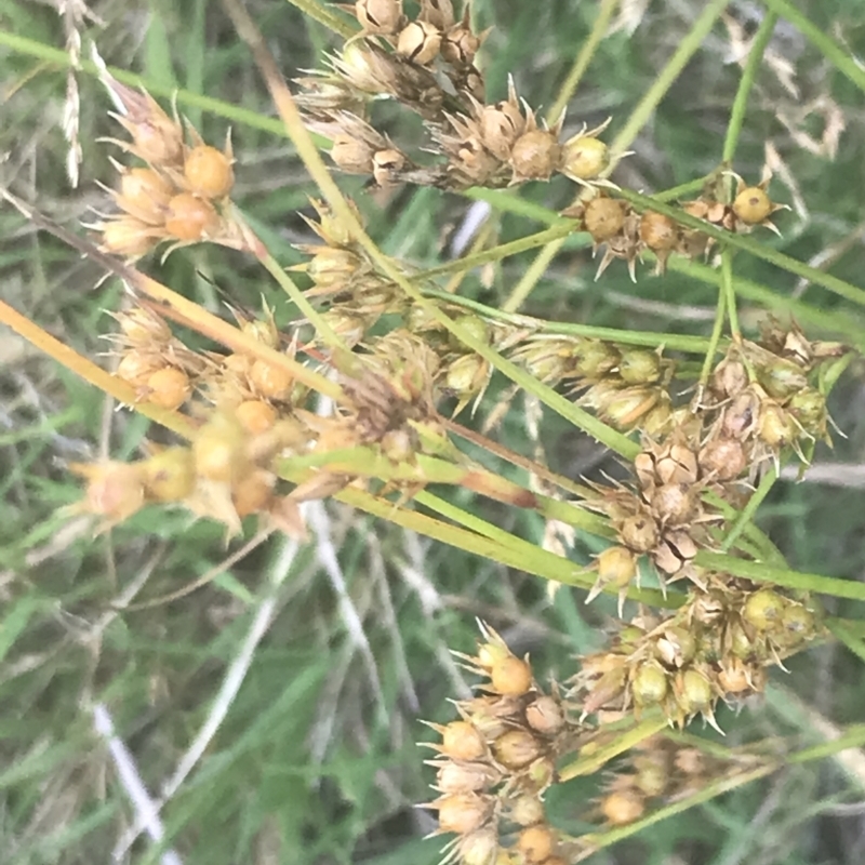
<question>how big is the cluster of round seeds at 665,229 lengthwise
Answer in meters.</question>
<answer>0.015</answer>
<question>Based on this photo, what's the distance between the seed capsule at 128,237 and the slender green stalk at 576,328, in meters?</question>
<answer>0.032</answer>
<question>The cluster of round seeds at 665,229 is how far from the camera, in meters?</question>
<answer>0.115</answer>
